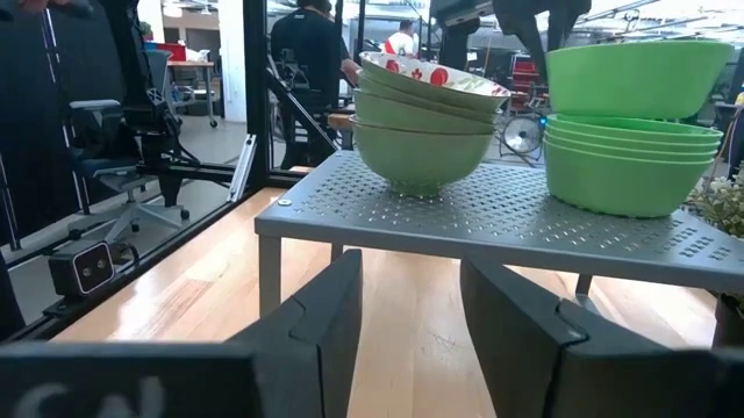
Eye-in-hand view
How wide does the green bowl at (646, 80) measure?

It measures about 5.3 cm.

Compute the norm of the vector from the white apple-patterned mini bowl at (450, 92) to the green bowl at (646, 80).

roughly 14.6 cm

Report the depth value at the green bowl at (646, 80).

Close to 27.3 cm.

